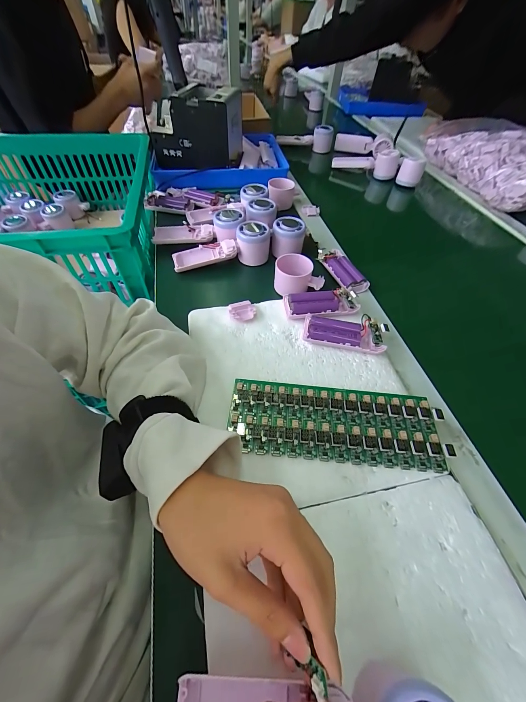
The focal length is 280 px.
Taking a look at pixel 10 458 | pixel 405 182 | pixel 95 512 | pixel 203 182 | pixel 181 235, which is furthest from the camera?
pixel 405 182

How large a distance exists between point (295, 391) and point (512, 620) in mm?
245

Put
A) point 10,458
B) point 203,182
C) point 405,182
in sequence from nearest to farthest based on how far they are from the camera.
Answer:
1. point 10,458
2. point 203,182
3. point 405,182

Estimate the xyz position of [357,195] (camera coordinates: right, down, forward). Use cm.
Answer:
(26.6, -43.5, 77.9)

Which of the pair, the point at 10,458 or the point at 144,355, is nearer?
the point at 10,458

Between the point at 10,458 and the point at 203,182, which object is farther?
the point at 203,182

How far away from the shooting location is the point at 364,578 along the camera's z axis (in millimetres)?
224

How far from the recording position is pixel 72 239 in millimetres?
420

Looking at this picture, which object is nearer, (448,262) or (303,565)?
(303,565)

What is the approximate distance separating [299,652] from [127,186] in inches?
37.12

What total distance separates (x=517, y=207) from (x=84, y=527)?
916mm

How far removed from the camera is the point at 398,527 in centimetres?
24.7

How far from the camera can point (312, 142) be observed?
0.808 m

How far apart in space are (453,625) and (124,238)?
58.5 cm

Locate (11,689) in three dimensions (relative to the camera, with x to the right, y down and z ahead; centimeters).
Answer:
(-16.2, 21.8, 17.9)

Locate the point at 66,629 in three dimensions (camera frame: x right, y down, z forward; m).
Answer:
(-0.154, 0.218, 0.217)

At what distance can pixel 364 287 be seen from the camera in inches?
17.50

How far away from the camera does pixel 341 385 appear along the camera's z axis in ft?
1.076

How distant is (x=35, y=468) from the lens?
0.783ft

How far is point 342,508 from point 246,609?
12.2cm

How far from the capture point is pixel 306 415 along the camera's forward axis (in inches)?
11.87

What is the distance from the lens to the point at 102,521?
272 millimetres

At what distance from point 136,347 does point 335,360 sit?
0.767 ft
